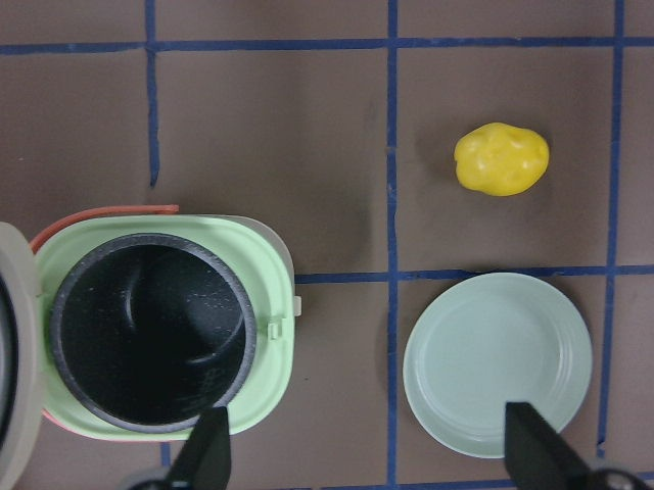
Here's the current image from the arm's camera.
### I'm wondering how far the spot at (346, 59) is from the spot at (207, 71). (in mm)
My estimate is 142 millimetres.

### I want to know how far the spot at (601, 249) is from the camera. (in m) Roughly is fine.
Close to 0.51 metres.

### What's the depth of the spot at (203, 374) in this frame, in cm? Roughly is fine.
About 41 centimetres from the camera.

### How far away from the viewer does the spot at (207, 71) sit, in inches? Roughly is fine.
It's about 19 inches away.

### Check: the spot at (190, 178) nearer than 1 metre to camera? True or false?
true

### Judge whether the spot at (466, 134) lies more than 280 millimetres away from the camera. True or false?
true

